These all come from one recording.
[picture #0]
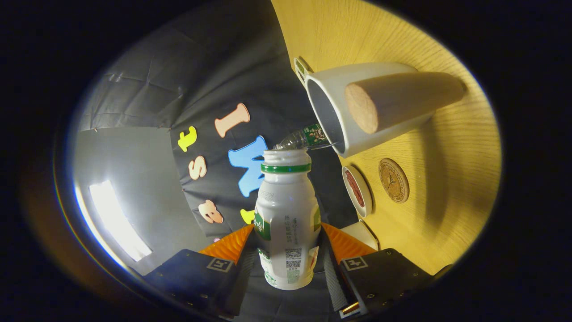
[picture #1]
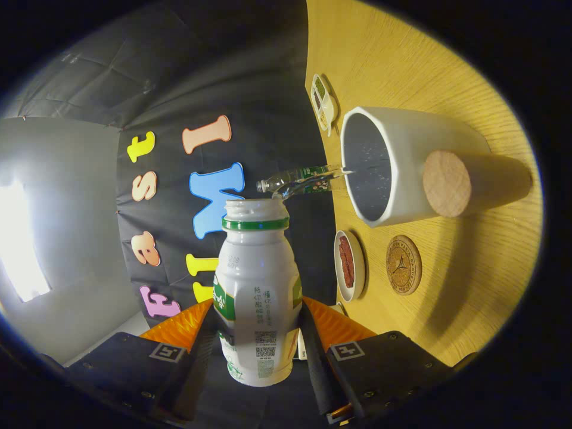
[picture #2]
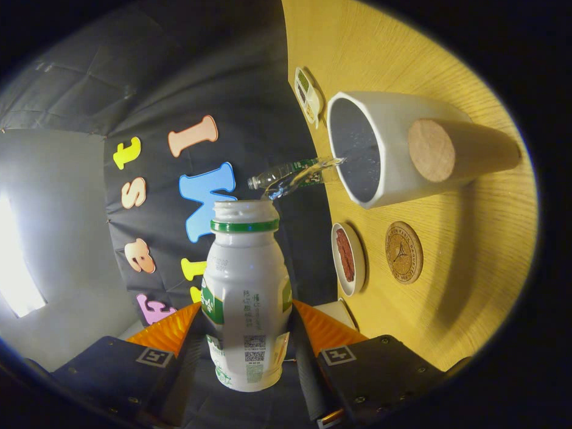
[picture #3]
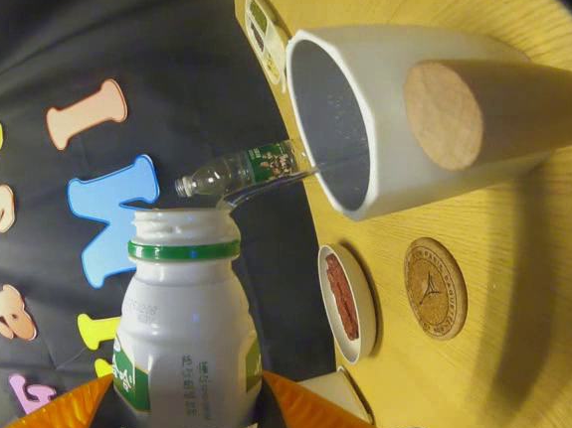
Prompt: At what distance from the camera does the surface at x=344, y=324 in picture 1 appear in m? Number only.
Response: 0.090

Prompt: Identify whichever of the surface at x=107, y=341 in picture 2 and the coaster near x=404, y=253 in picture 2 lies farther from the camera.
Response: coaster near x=404, y=253 in picture 2

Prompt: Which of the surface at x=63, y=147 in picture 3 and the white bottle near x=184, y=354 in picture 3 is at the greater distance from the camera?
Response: surface at x=63, y=147 in picture 3

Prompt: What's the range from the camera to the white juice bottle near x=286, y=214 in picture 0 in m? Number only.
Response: 0.094

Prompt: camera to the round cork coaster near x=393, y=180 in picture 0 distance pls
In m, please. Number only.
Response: 0.196

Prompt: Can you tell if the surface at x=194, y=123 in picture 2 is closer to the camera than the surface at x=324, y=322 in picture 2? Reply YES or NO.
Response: NO

